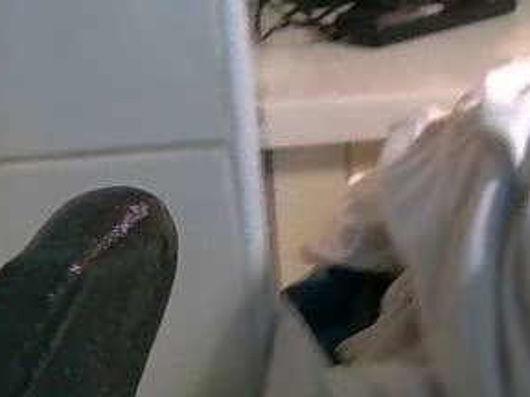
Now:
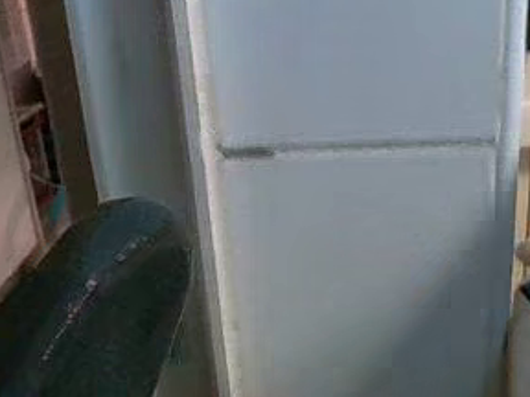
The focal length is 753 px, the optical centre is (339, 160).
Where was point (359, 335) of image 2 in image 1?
hidden
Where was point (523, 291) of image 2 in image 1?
[289, 292]
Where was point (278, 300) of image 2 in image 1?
hidden
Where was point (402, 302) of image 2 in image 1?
hidden
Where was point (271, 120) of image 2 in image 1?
out of view
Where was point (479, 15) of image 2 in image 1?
[189, 13]
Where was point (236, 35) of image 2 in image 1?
out of view
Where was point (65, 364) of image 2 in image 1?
on the gripper
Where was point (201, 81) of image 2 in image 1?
out of view
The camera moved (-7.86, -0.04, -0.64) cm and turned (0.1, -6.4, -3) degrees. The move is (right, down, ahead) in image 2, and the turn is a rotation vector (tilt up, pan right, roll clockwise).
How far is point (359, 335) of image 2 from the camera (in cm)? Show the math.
In image 1: hidden, so can't triangulate
Depth ≈ 36.6 cm
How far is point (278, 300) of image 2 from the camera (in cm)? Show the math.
In image 1: hidden, so can't triangulate
Depth ≈ 35.5 cm
